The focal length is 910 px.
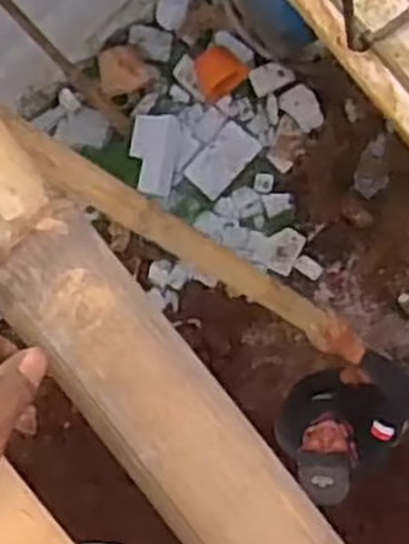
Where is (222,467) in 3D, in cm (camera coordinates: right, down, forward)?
(1.2, 12.5, 57.1)

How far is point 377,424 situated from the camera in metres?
2.881

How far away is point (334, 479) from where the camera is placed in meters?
2.742

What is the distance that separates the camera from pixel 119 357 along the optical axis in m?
0.581

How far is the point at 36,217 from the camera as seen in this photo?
23.55 inches

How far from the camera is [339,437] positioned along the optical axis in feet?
9.018

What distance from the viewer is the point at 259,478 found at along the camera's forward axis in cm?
57.3

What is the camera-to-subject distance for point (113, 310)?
1.939 ft

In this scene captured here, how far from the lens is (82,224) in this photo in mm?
625

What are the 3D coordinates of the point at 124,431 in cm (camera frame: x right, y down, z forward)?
(-5.1, 10.3, 57.5)

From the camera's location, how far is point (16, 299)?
1.937 ft

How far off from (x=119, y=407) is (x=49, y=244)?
113mm

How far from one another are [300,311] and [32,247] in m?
1.937

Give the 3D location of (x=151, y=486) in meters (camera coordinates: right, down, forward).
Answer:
(-0.035, 0.140, 0.581)

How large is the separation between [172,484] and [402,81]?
0.972ft
